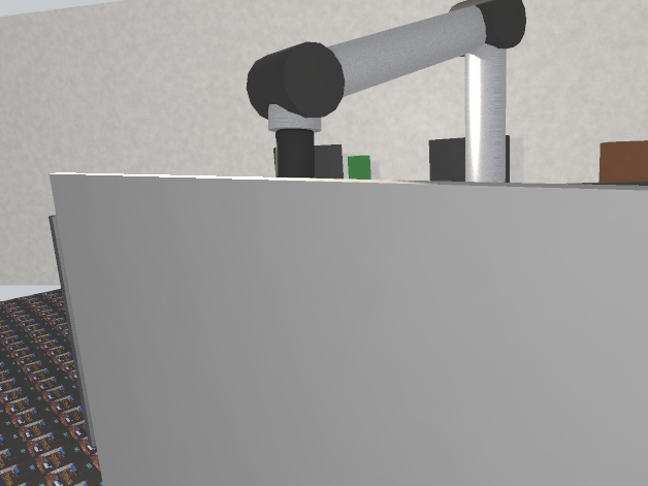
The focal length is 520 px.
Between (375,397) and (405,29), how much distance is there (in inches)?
27.13

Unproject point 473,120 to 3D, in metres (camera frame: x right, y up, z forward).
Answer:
(0.303, 0.250, 1.037)

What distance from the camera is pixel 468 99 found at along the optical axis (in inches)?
40.83

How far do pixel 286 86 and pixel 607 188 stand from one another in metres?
0.558

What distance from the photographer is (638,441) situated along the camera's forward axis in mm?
256

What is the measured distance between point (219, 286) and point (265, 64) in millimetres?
378

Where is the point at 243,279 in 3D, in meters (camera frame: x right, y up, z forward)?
(-0.084, -0.037, 0.541)

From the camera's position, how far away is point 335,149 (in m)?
2.937

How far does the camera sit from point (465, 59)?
103.5 centimetres

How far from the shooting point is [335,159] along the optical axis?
294.5cm

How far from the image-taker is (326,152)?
2.916 m

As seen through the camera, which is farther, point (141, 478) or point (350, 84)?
point (141, 478)

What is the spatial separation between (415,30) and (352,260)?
0.633 m

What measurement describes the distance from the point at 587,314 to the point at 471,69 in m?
0.863

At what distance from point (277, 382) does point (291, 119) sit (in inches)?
16.16

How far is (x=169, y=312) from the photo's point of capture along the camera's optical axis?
0.711 metres

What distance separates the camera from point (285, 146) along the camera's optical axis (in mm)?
792

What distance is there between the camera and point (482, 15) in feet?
3.166

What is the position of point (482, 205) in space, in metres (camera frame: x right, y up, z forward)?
(0.094, 0.022, 0.303)
